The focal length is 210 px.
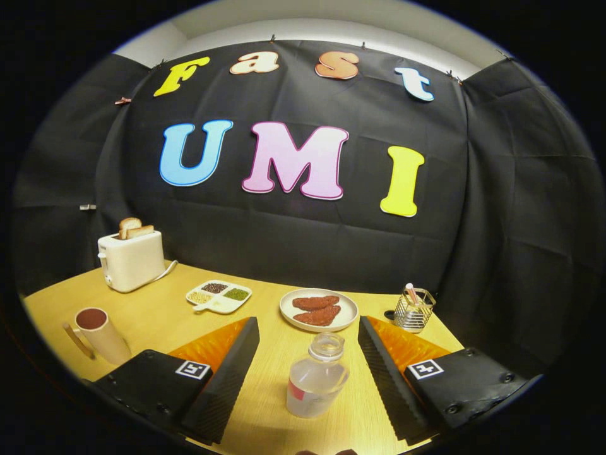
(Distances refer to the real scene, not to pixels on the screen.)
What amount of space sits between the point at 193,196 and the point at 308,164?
1.493 ft

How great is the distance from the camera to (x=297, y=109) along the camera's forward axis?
66.0cm

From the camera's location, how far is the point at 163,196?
71.9 cm

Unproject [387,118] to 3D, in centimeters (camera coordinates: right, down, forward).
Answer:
(31.8, -48.9, 64.8)

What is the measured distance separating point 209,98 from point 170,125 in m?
0.22

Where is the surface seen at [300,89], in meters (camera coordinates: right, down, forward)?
(-0.017, -0.631, 0.648)

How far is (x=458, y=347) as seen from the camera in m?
0.29

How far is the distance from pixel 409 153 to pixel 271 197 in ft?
1.78

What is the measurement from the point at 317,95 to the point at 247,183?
480 mm

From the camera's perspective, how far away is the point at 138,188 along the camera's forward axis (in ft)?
2.37

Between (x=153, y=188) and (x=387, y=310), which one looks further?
(x=153, y=188)

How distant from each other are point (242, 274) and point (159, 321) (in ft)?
1.33

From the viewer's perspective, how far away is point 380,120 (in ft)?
2.13

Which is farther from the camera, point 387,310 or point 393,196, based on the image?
point 393,196

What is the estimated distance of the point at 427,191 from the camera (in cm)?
67.0

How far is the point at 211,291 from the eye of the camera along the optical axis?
1.730 ft

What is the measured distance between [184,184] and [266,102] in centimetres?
48.5

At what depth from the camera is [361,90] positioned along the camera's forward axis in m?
0.64

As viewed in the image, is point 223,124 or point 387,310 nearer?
point 387,310

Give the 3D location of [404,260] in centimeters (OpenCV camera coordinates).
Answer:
(38.0, 14.0, 69.9)

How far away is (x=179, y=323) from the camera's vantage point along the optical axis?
356 millimetres
